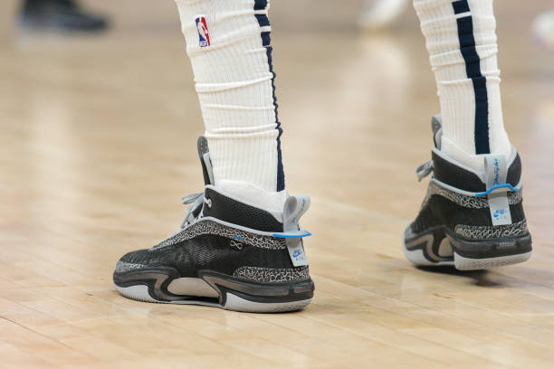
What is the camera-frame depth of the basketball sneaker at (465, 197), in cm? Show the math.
Opposite edges: (439, 115), (439, 266)
Real span parallel to the image plane ≈ 23.1 cm
Apparent span = 266 - 115 = 151 px
Focal length ≈ 3330 px
Depth = focal length · real span / apparent span = 3330 · 23.1 / 151 = 509.4 cm
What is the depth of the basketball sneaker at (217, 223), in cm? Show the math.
Opposite edges: (112, 280), (312, 280)
Real span parallel to the image plane ≈ 29.6 cm
Apparent span = 312 - 112 = 200 px
Depth = focal length · real span / apparent span = 3330 · 29.6 / 200 = 492.8 cm
